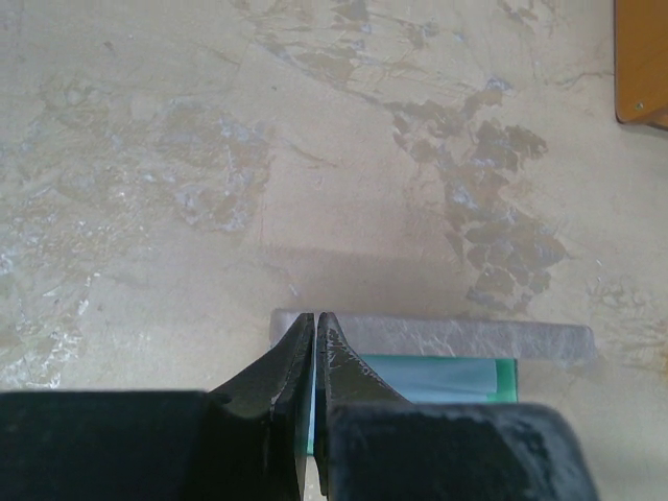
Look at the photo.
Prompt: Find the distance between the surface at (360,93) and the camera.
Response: 29.0 centimetres

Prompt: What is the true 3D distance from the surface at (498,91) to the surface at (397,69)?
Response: 8.4 centimetres

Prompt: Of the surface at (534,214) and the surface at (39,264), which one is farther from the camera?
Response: The surface at (534,214)

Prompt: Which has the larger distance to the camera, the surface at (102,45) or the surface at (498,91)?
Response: The surface at (498,91)

